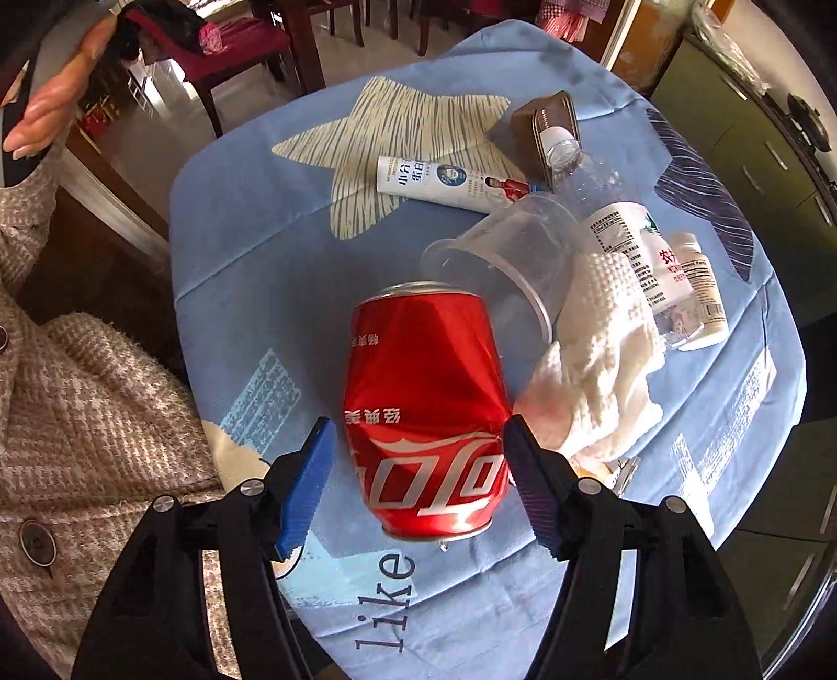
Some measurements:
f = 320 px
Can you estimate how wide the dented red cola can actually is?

0.074m

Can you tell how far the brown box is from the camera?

0.180m

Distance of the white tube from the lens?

0.194m

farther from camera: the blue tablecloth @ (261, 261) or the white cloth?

the blue tablecloth

